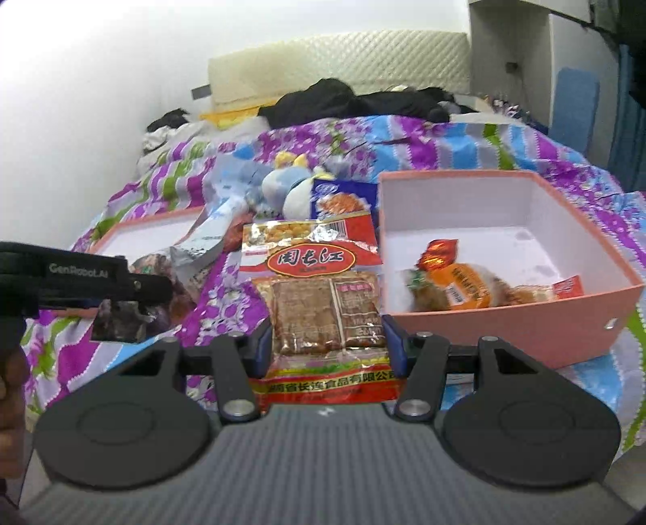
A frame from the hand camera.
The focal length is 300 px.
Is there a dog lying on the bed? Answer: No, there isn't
From the camera, how far is the pink box at (525,323)? No need to be exact. Answer: 22 cm
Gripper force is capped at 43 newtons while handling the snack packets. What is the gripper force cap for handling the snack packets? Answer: 43 newtons
What is the true 3D distance from the orange-wrapped snack at (460,282) to the small red-ended packet at (565,288)? No need to be exact. Answer: 18 cm
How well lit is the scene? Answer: The scene is evenly and brightly lit.
Camera distance of the small red-ended packet at (565,288)? No need to be exact. Answer: 34 cm
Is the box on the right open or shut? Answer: Open
